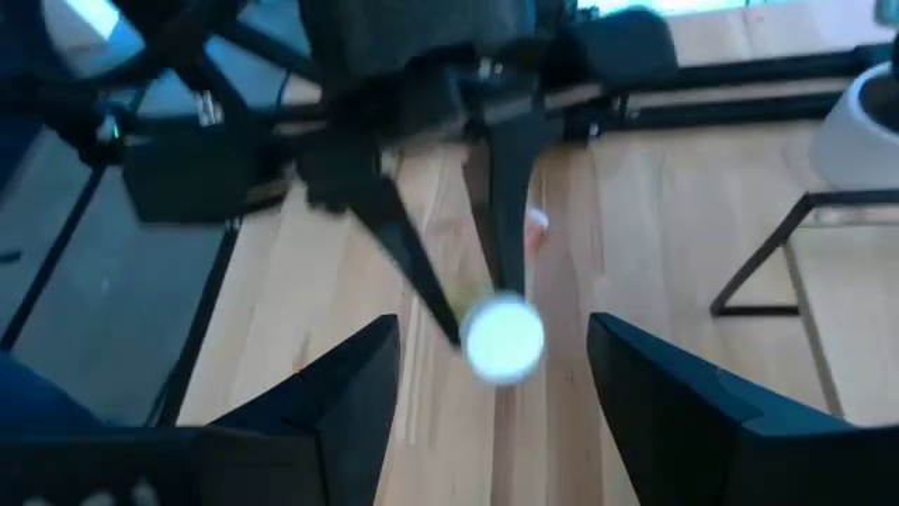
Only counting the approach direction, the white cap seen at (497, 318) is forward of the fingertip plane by 2.8 centimetres.
